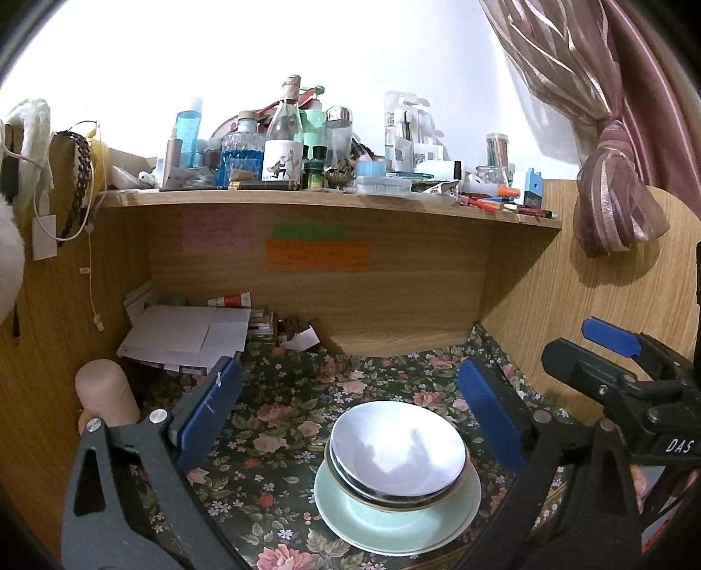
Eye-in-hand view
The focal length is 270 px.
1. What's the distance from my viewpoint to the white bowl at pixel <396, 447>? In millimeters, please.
Approx. 278 millimeters.
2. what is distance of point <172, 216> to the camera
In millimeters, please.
Approx. 435 millimeters.
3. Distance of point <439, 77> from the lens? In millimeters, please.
Approx. 481 millimeters.
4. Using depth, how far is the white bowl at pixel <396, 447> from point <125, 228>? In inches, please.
Approx. 21 inches.
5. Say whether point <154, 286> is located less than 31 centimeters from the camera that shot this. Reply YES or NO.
NO.
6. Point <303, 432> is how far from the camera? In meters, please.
Approx. 0.36 meters.
